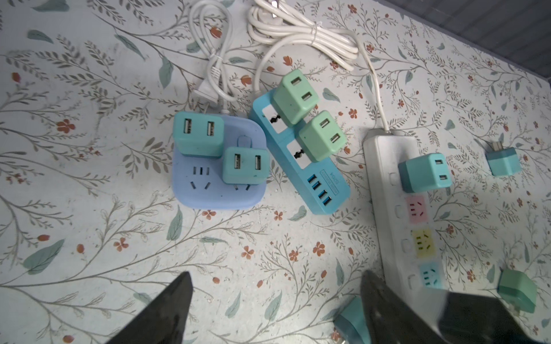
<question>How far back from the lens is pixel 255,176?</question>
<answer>169 millimeters</answer>
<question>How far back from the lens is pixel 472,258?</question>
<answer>325 millimeters</answer>
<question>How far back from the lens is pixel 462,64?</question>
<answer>416 millimeters</answer>
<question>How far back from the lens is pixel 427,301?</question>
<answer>132 millimeters</answer>
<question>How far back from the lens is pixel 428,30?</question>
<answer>404 millimeters</answer>
